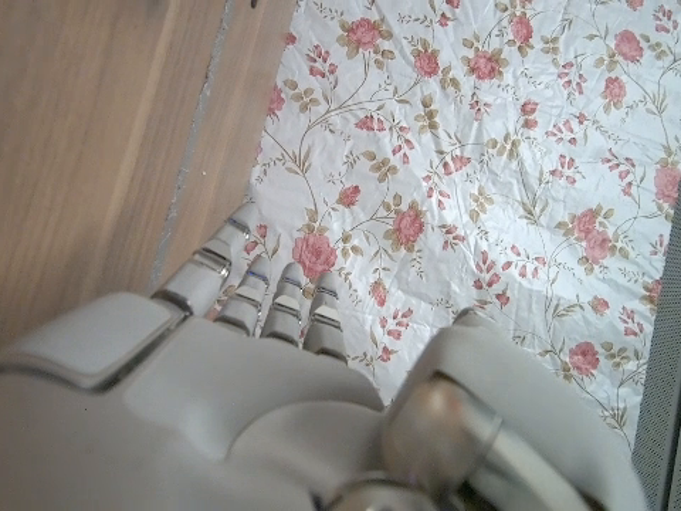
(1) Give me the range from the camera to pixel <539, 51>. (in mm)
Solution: About 670 mm.
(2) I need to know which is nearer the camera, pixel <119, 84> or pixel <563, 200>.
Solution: Pixel <119, 84>.
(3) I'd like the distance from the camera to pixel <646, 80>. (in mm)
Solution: About 713 mm.
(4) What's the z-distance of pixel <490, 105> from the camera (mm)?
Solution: About 640 mm.
